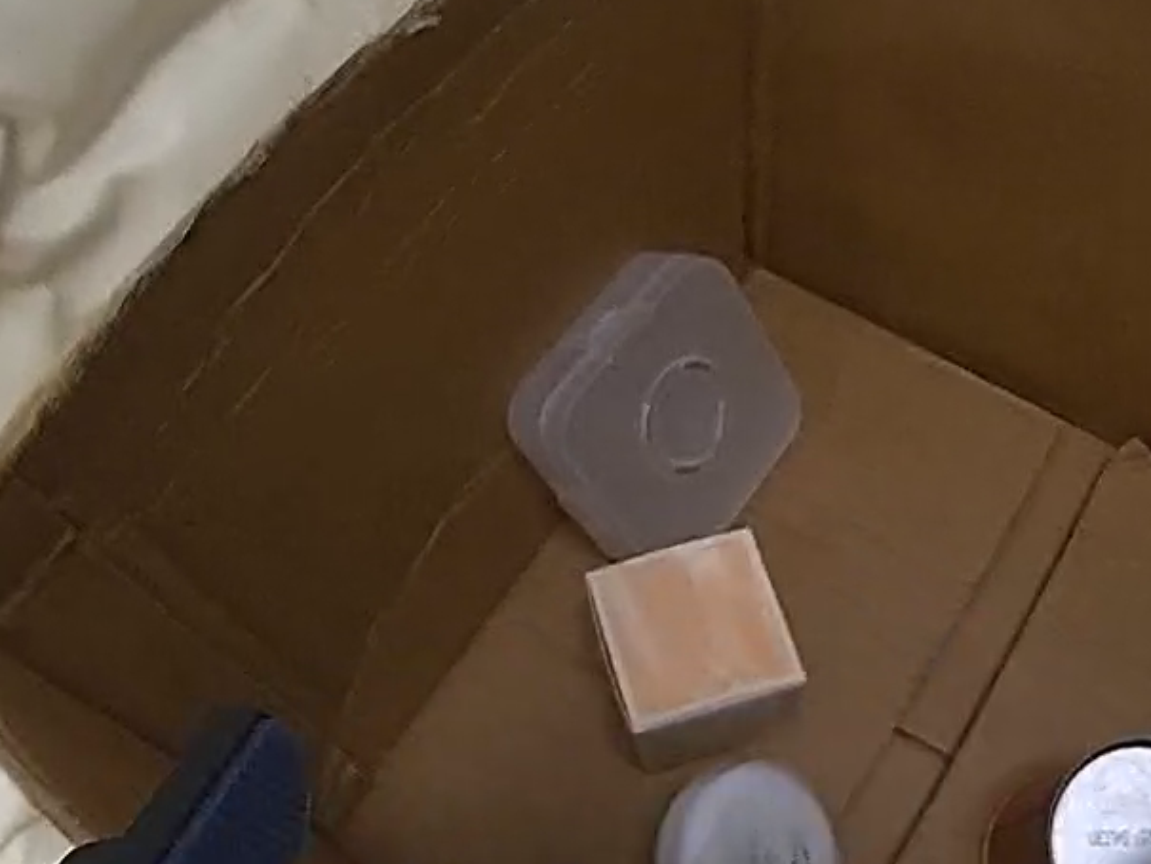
Which way could the silver lid slide in the image and risk hitting the white round jar, left or right? Format: JSON
Answer:
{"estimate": "left"}
Taking the top-left corner as the origin, which would have the minimum y pixel coordinate, the white round jar or the wooden cube near column 699, row 651? Format: JSON
Answer:
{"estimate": "the wooden cube"}
If a horizontal line swept up the image from its bottom edge, which would it touch first, the silver lid or the wooden cube near column 699, row 651? Format: JSON
Answer:
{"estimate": "the silver lid"}
If this photo were printed on thin paper and viewed from the back against a light, which side would the silver lid be on, right or left? Format: JSON
Answer:
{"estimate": "left"}
